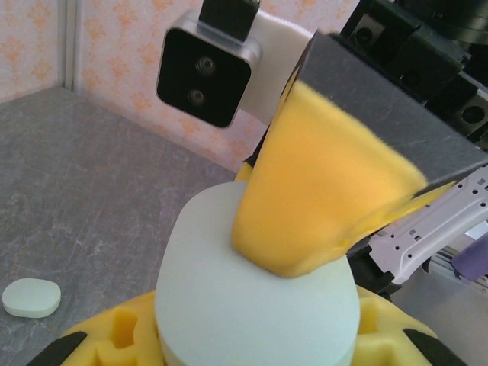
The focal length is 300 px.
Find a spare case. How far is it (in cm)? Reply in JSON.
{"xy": [30, 296], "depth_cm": 35.2}
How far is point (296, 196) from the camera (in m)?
0.057
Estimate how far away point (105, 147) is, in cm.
63.8
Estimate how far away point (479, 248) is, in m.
0.735
